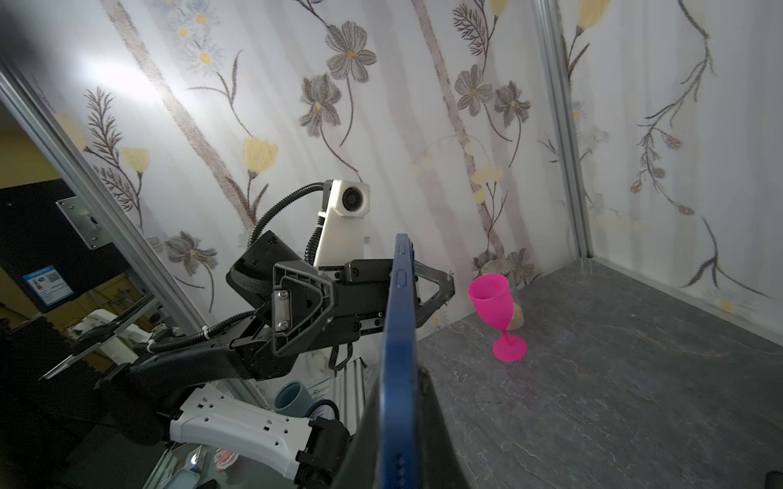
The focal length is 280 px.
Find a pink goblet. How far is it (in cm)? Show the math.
Position in the image: (509, 353)
Edge pixels: (484, 275), (510, 361)
Span in pixels = sqrt((510 - 484)^2 + (361 - 275)^2) = 90 px
Physical span: about 18.8 cm
Depth = focal length * physical span / span in pixels = 280 * 18.8 / 90 = 58.5 cm
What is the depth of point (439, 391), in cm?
60.7
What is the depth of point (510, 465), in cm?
44.3
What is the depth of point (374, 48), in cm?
60.5
